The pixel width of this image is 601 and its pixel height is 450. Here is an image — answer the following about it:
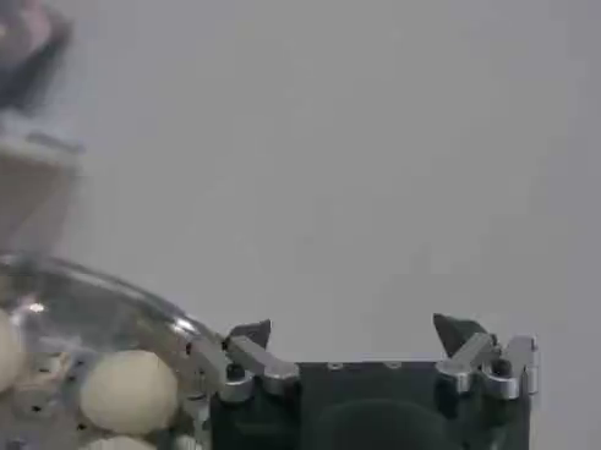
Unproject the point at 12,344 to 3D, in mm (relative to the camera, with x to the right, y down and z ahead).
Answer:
(-208, 87, 304)

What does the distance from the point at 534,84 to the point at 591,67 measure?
5.8 cm

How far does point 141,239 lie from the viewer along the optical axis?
714 millimetres

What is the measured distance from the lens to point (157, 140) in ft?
2.415

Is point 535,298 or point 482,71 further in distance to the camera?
point 482,71

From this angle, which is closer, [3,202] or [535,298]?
[535,298]

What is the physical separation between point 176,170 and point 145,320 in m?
0.365

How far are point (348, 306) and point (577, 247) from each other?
26.6cm

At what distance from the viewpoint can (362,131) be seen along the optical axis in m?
0.533

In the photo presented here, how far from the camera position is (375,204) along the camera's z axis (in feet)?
1.660

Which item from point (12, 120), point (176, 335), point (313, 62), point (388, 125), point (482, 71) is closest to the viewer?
point (176, 335)

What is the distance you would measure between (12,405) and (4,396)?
0.010 m

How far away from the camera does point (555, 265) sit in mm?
388

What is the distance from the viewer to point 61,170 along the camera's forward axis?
2.701 feet

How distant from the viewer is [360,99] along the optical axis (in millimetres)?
541

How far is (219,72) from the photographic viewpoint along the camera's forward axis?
690 millimetres

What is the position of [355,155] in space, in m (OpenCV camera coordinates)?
(0.075, -0.093, 0.535)
